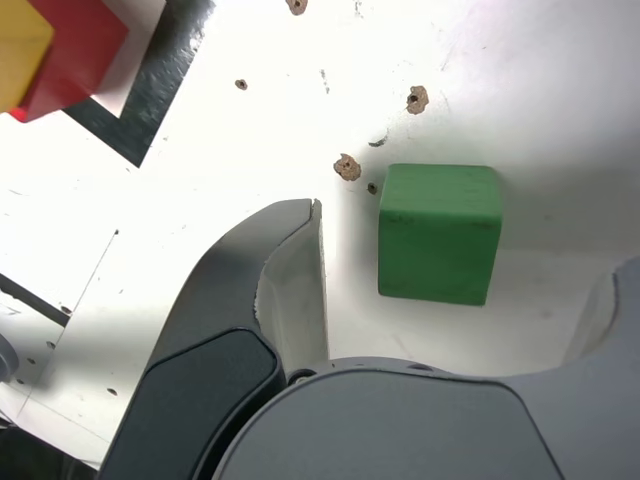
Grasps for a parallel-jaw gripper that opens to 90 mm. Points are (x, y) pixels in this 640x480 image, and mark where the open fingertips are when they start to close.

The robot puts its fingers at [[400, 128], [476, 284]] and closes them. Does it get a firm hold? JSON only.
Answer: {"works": true}

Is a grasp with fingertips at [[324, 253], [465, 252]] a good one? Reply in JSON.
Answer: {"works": false, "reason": "finger_hits_object"}

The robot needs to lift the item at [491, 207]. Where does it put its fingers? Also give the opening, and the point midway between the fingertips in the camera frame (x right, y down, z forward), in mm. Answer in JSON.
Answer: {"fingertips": [[359, 213], [516, 221]], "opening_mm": 63, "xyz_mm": [49, -10, 162]}

